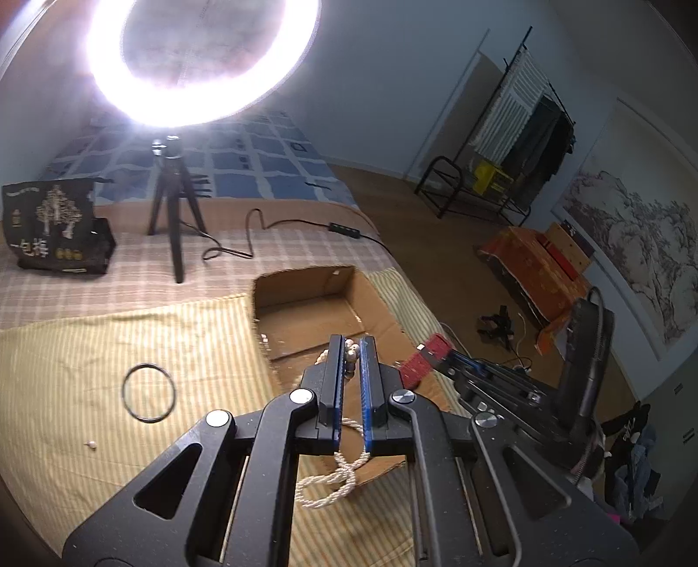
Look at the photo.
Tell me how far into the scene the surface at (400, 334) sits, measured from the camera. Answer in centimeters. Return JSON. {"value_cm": 34.6}
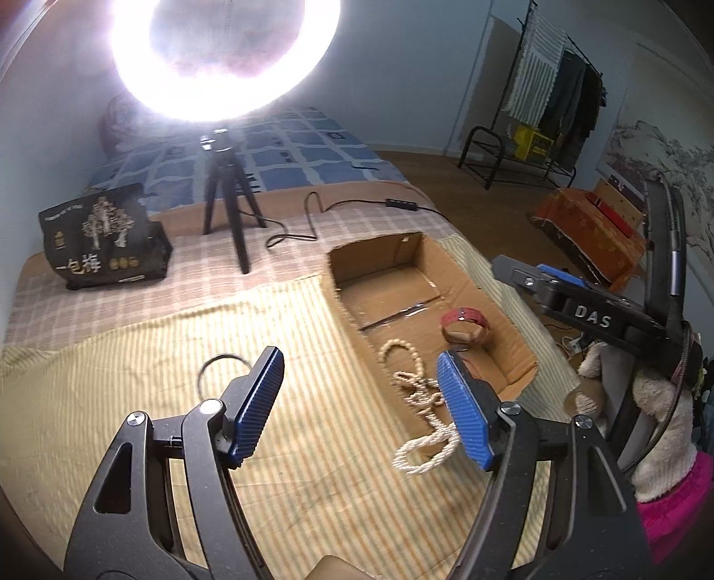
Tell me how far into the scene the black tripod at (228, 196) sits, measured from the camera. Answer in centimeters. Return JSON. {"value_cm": 32.9}
